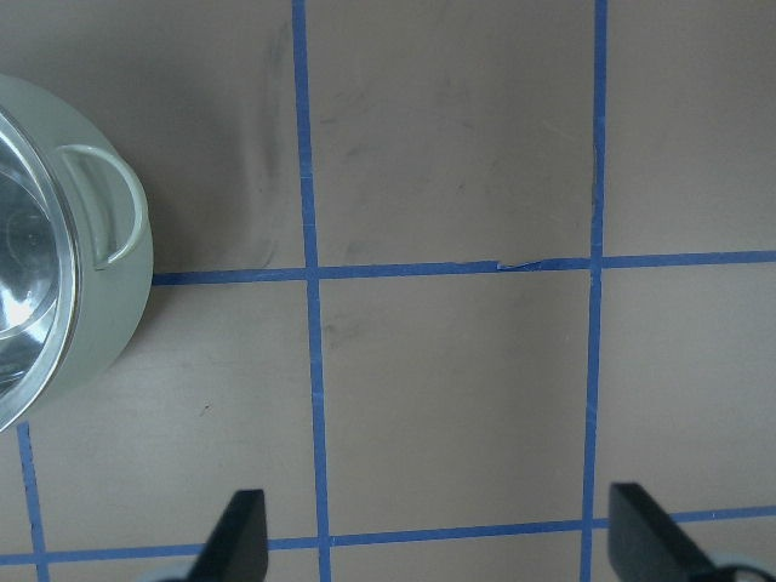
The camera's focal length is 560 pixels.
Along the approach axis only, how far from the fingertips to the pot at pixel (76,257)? 16.3 cm
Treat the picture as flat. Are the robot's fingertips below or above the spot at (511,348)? Below
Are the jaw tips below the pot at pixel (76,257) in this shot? Yes
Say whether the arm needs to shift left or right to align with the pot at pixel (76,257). Left
